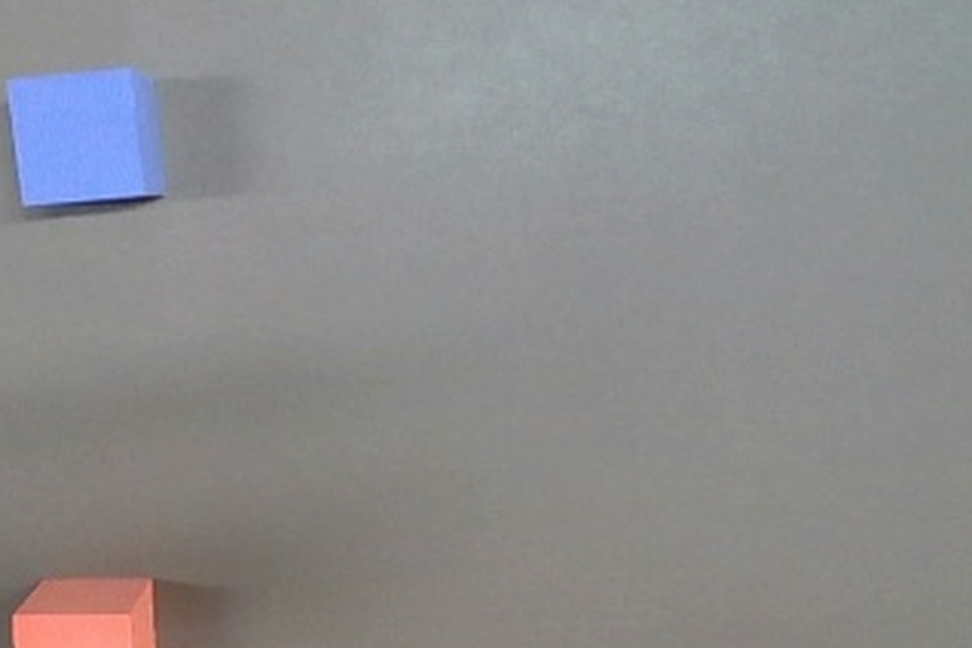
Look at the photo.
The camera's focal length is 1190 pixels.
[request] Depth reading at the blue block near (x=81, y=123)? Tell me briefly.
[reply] That's 56.5 centimetres.
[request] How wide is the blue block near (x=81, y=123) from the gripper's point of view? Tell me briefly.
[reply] Approximately 6.7 centimetres.
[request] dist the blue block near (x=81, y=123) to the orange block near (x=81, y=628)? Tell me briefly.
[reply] They're about 25.4 centimetres apart.
